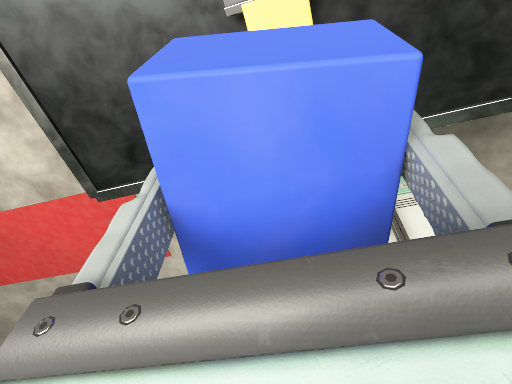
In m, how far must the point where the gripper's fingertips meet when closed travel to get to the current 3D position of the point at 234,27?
0.424

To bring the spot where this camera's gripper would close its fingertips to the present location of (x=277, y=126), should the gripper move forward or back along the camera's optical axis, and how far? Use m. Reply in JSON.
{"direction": "back", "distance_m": 0.042}

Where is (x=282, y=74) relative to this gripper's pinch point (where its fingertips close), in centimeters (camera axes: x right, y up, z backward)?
(-0.2, 1.9, 5.2)

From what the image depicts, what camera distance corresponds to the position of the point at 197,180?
0.406 ft

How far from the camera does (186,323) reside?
0.201 feet

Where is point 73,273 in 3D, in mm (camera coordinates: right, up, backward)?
(-1192, -532, -2167)

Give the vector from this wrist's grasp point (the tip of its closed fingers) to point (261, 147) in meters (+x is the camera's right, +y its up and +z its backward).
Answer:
(-0.008, -0.001, 0.037)

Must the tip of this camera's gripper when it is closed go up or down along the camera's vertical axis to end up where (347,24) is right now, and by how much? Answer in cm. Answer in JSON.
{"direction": "up", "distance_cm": 5.3}

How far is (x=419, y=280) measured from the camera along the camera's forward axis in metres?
0.055

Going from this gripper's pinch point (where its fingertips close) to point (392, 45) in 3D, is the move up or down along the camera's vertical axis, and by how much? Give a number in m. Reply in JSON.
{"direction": "up", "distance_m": 0.029}

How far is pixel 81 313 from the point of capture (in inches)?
2.79

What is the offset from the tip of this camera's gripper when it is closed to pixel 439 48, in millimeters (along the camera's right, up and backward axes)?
(271, 203, -355)

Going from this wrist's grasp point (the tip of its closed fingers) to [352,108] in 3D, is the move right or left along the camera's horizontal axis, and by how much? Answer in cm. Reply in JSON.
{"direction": "right", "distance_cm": 2.1}

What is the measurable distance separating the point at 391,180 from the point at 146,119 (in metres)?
0.088

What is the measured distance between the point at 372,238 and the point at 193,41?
0.111m

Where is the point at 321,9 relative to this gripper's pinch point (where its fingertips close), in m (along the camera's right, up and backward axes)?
(0.086, 0.250, -0.332)

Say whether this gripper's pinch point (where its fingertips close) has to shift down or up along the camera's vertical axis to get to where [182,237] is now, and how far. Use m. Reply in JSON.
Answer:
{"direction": "down", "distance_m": 0.036}

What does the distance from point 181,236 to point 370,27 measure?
0.371ft

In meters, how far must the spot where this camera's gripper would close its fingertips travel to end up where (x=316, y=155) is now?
0.038

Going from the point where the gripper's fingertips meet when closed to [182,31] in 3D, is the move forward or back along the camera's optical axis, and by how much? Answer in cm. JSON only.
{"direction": "forward", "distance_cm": 35.8}
